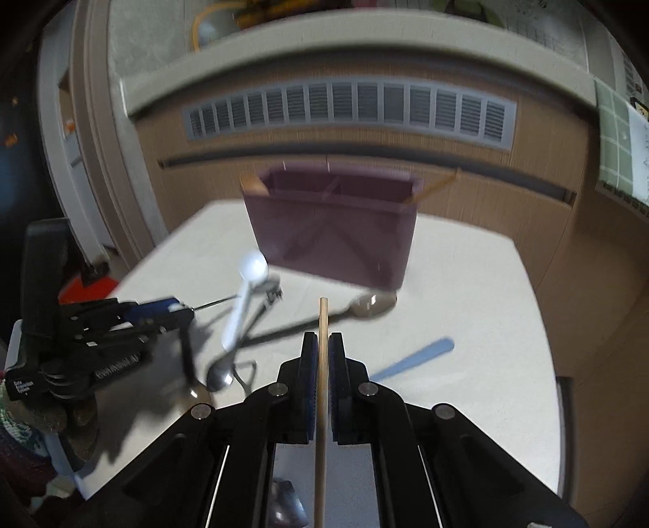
Query: Give a pixel on the purple utensil holder, and its distance along the optical axis in cm. If it isn't there, say skip.
Result: x=333, y=228, 23 cm
Query: Locate the vent grille and estimate the distance from the camera (cm). If it isn't there, say skip.
Result: x=353, y=110, 31 cm
Query: How far from the camera would you say the white tabletop @ x=467, y=293 is, in cm? If it isn't there, say skip.
Result: 25 cm
Query: Point to a metal spoon, then give the depth in cm. If it isn't there, say skip.
Result: x=221, y=376, 20 cm
